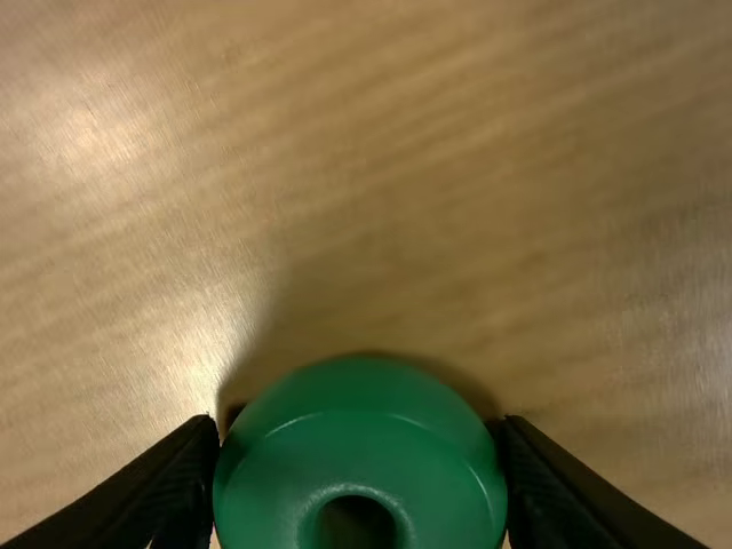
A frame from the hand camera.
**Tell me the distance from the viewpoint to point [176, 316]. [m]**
In this image, the depth of point [176, 316] is roughly 0.097 m.

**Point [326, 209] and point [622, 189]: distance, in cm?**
distance from point [326, 209] to point [622, 189] is roughly 5.8 cm

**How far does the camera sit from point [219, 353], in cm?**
The distance from the camera to point [219, 353] is 9.8 cm.

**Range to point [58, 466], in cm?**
Point [58, 466] sits 10.6 cm from the camera.

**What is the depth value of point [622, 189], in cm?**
The depth of point [622, 189] is 8.6 cm.

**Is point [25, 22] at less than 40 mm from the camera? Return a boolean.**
False

